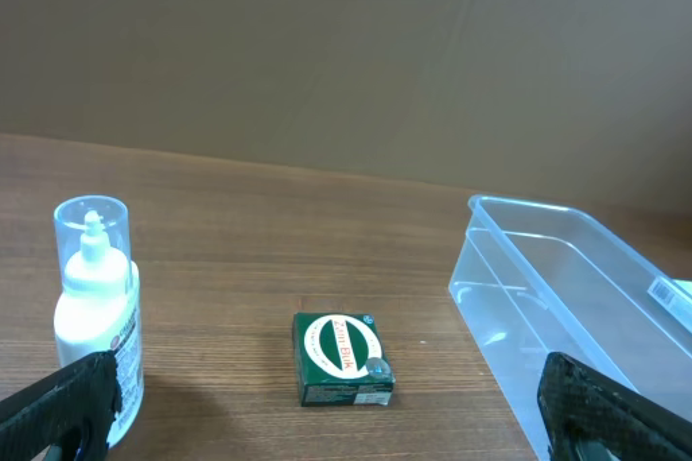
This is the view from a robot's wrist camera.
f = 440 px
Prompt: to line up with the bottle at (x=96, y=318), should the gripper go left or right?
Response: left

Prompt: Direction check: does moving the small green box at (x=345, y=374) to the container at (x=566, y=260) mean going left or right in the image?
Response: right

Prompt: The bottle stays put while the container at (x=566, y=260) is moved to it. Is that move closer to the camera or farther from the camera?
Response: closer

